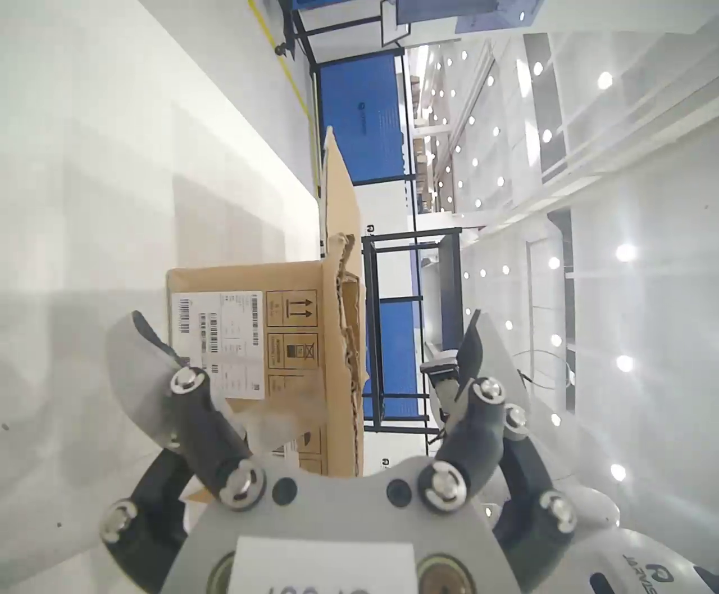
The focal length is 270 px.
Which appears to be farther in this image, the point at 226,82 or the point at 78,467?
the point at 226,82

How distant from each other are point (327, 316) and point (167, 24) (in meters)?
1.608

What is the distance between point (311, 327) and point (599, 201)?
6.243 m

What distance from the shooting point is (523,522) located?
0.064 metres

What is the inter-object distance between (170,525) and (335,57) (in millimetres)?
4337

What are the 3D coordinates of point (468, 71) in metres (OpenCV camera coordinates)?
(2.105, -3.882, 4.294)

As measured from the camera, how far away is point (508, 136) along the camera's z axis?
4.608 metres

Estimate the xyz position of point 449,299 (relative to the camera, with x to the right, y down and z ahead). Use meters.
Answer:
(0.442, -0.010, 1.121)

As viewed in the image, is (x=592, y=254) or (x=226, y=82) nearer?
(x=226, y=82)

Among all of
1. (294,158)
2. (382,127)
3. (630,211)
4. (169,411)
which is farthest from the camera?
(630,211)

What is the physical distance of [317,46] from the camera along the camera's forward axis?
117.40 inches

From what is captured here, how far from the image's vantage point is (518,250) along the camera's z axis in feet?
17.469

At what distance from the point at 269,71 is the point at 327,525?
2.792 metres

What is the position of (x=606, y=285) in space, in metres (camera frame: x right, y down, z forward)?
(4.340, -0.274, 4.194)

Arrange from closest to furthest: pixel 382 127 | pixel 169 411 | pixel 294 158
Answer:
pixel 169 411, pixel 294 158, pixel 382 127

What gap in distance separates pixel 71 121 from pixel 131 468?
27.2 cm

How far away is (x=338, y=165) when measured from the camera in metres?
0.274

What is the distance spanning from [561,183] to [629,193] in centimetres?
99.5

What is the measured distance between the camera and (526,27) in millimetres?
2705

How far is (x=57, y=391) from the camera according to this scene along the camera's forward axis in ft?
0.536

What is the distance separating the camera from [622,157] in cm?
366.3

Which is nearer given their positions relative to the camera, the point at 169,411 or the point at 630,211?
the point at 169,411

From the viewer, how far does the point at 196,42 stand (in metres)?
1.199
